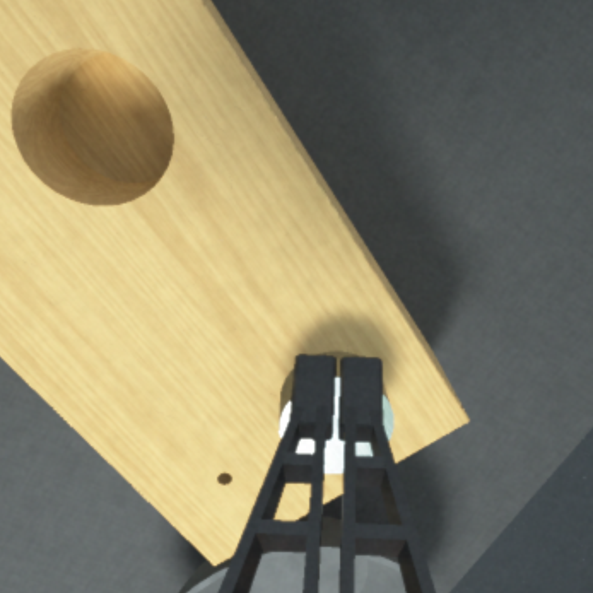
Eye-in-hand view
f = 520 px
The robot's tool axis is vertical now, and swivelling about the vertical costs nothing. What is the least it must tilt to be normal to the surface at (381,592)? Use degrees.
43
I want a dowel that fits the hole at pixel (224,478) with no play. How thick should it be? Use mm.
5
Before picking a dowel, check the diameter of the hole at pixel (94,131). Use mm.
41
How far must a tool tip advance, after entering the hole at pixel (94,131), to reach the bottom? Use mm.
32
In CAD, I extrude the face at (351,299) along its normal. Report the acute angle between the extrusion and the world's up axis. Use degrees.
0
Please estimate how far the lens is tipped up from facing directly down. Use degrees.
24
